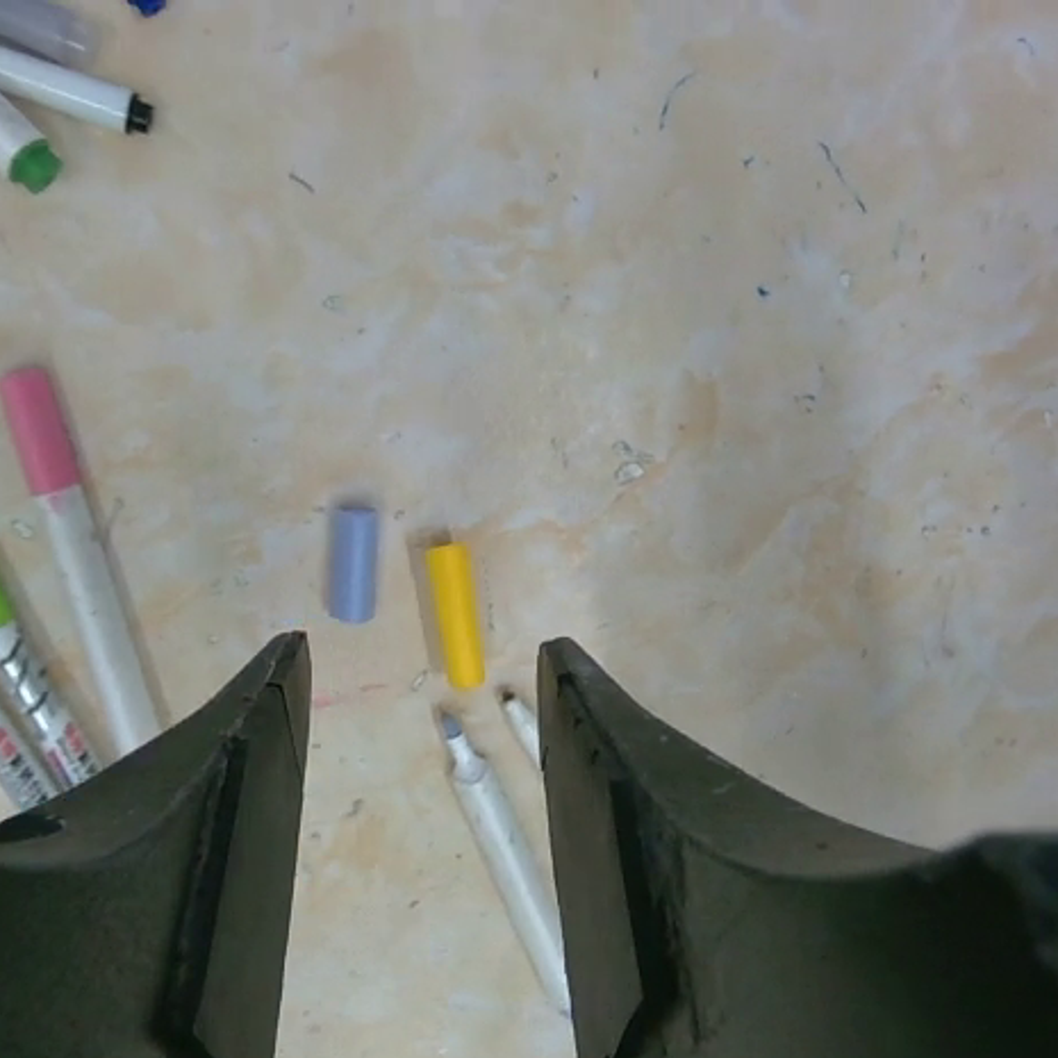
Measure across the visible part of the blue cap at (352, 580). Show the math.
Physical span ≈ 3.1 cm
Endpoints: (350, 622), (357, 506)
Apparent span = √((357 - 350)² + (622 - 506)²) = 116 px
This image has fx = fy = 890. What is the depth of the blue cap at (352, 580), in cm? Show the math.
Depth = focal length × physical span / apparent span = 890 × 3.1 / 116 = 23.8 cm
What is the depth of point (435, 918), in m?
0.274
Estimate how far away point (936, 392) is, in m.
0.268
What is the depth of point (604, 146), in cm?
23.8
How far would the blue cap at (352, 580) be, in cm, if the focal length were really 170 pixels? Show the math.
Depth = focal length × physical span / apparent span = 170 × 3.1 / 116 = 4.5 cm
